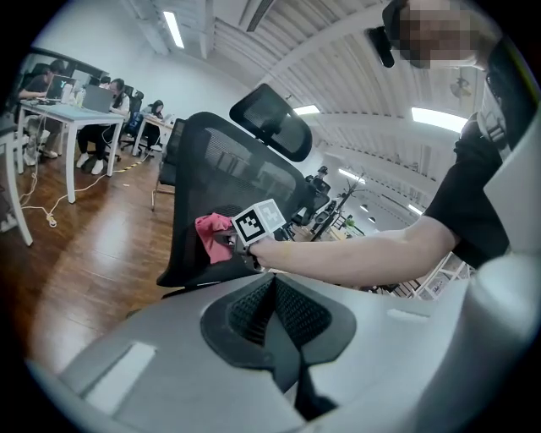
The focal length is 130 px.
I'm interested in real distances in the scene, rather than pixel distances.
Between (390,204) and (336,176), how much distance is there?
228.3 centimetres

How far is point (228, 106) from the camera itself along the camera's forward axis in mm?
2662

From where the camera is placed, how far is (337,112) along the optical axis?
7.647 feet

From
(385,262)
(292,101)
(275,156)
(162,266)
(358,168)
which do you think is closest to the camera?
(385,262)

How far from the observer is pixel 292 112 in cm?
39.6

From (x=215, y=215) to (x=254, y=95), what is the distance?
35.6cm

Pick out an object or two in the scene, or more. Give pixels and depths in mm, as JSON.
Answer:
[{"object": "cloth", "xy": [210, 239], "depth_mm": 323}, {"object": "headrest", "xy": [270, 117], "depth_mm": 372}]

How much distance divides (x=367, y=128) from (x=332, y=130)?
1.510 metres

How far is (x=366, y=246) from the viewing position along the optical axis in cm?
18.4

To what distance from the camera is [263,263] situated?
262 millimetres

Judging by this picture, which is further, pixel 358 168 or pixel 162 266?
pixel 358 168

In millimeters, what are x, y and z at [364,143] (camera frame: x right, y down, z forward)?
(2415, -1834, 2699)

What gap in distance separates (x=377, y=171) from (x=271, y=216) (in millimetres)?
4031

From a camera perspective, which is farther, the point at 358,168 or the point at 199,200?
the point at 358,168

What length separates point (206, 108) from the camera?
2462 mm

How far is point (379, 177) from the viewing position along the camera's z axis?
11.574 ft

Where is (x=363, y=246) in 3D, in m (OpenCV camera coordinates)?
(0.152, 0.057, 0.187)

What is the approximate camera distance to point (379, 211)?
4.044 meters
